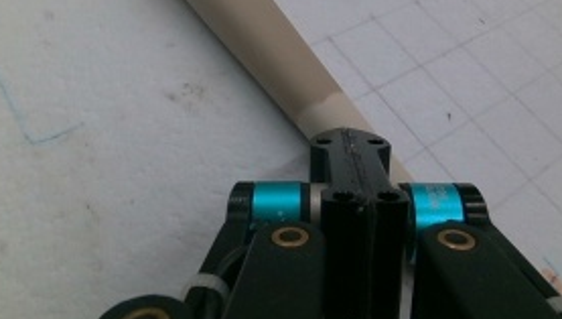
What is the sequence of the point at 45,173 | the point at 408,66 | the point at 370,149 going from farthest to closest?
the point at 408,66, the point at 45,173, the point at 370,149

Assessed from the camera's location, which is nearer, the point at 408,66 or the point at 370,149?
the point at 370,149

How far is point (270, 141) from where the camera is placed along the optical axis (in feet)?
0.39

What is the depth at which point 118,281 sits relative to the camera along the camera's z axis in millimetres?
99

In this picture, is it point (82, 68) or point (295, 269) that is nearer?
point (295, 269)

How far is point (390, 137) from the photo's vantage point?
0.12 metres

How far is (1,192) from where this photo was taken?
0.352ft

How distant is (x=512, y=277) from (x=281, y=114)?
7.5 cm

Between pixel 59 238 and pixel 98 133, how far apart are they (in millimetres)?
29

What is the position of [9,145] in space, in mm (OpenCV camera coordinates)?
(-68, -4, 113)

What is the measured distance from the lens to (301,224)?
7.4 centimetres

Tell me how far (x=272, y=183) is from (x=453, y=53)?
9.3cm

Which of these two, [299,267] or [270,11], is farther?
[270,11]

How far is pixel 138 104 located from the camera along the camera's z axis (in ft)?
0.40

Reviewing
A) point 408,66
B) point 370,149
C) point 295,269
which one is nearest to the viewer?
point 295,269

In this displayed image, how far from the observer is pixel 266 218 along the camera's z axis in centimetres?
8.0

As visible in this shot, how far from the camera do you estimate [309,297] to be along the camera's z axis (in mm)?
57

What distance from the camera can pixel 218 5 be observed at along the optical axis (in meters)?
0.13

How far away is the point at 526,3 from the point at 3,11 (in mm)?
179

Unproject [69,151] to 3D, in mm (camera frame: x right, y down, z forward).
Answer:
(-53, -2, 114)

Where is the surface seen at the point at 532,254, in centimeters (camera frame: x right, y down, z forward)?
(6.4, 2.4, 11.0)

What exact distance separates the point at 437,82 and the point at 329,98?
0.166ft

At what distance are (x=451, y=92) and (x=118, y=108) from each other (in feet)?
0.32
